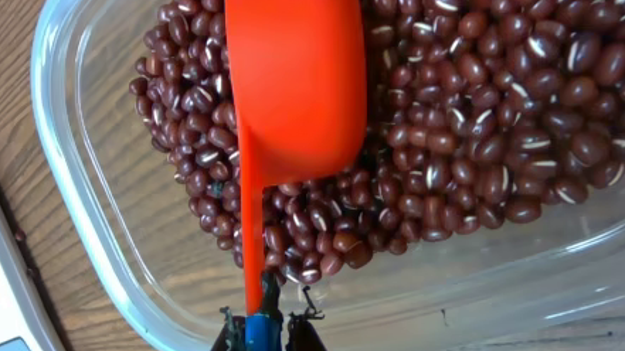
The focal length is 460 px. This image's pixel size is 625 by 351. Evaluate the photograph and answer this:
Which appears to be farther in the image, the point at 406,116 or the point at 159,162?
the point at 159,162

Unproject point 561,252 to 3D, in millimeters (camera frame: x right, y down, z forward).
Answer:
(77, 24, 146)

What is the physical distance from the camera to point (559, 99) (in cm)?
9.9

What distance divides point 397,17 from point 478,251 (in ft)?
0.28

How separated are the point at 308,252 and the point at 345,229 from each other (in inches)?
0.55

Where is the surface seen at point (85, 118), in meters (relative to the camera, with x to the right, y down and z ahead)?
(-0.121, -0.031, 0.237)

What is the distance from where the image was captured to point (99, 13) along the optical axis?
0.12 metres

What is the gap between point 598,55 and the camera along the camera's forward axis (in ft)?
0.31

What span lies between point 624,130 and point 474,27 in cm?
3.6

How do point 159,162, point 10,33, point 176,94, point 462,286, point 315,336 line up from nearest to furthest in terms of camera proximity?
point 315,336 < point 176,94 < point 462,286 < point 159,162 < point 10,33

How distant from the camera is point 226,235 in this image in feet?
0.50

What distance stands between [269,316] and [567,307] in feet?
0.36

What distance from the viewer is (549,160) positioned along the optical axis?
100 mm

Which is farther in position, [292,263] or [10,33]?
[10,33]

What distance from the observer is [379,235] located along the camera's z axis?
0.409 ft

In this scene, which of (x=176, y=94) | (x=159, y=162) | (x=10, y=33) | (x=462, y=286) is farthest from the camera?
(x=10, y=33)

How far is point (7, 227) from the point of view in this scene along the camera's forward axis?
11.34 inches

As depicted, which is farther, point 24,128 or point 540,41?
point 24,128

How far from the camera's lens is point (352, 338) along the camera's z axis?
0.617 feet

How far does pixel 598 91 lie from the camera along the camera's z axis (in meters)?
0.10

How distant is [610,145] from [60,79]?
0.14 meters

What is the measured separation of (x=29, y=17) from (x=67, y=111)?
0.15 metres

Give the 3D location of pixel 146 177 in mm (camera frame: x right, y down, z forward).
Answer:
(-83, 1, 224)
